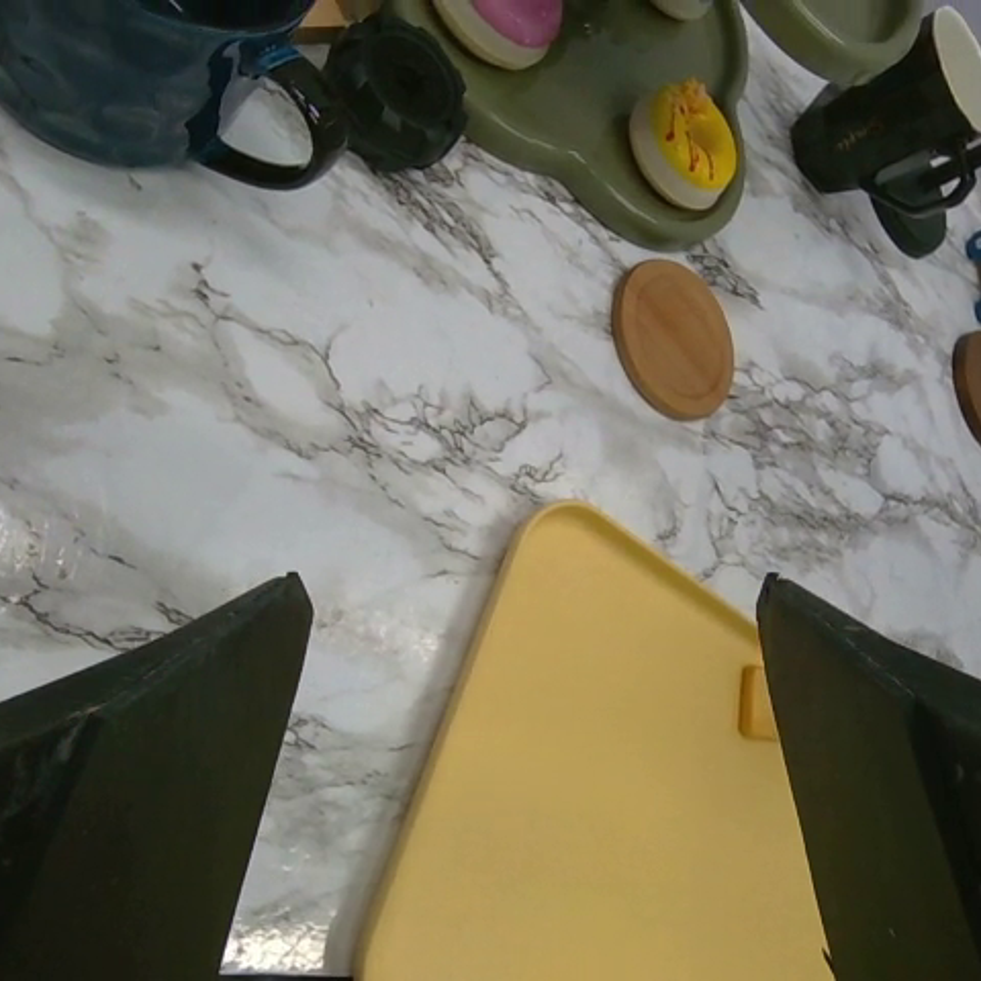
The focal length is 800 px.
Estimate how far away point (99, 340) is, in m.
0.26
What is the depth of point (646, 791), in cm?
36.6
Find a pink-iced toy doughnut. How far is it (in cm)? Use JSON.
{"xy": [507, 31], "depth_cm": 36.3}
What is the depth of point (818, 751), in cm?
11.6
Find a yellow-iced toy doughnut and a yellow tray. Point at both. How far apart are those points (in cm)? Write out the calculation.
Yellow-iced toy doughnut: at (685, 148), depth ≈ 42.3 cm
Yellow tray: at (597, 832), depth ≈ 34.4 cm
Difference in the image plane ≈ 33.4 cm
Depth difference = 42.3 - 34.4 = 7.9 cm
Distance = √(difference in the image plane² + depth difference²) = √(33.4² + 7.9²) = 34.3 cm
